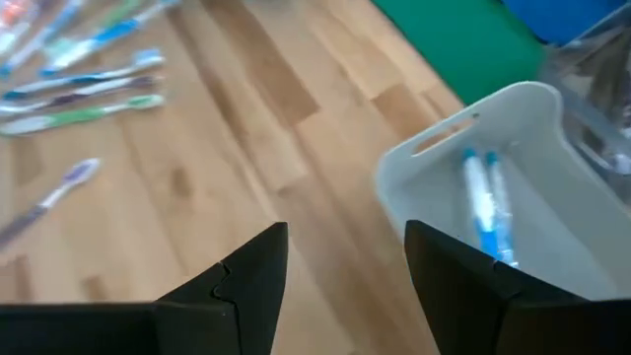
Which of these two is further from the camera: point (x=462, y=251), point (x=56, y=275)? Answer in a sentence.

Of point (x=462, y=251) and point (x=56, y=275), the one sitting further away is point (x=56, y=275).

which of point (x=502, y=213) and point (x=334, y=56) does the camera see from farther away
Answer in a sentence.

Between point (x=502, y=213) and point (x=334, y=56), the object deeper in the scene is point (x=334, y=56).

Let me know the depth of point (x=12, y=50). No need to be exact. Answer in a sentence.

The photo places point (x=12, y=50) at a depth of 37 centimetres.

